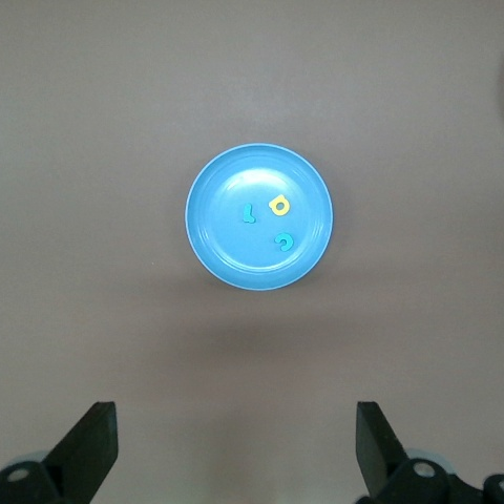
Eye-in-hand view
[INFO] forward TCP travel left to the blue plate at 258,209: 40.7 cm.
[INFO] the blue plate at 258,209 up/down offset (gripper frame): Up: 9.2 cm.
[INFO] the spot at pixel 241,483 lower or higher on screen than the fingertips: Lower.
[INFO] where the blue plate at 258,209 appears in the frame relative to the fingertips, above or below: Above.
